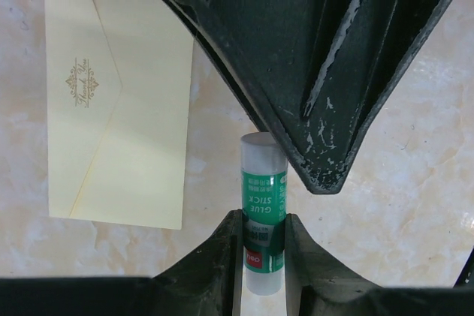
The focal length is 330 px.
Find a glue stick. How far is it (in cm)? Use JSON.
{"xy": [265, 163], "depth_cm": 12.3}
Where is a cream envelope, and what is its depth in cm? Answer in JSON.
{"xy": [119, 40], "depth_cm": 24.1}
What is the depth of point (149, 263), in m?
0.278
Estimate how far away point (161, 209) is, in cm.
26.7
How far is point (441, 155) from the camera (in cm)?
26.0
